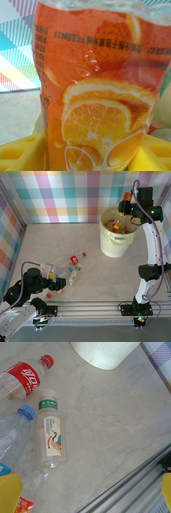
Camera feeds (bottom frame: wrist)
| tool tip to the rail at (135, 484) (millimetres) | 326 |
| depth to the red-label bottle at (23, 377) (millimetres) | 268 |
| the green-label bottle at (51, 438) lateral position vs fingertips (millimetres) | left by 70 |
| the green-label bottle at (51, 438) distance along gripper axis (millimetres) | 148 |
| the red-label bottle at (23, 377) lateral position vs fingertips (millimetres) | left by 129 |
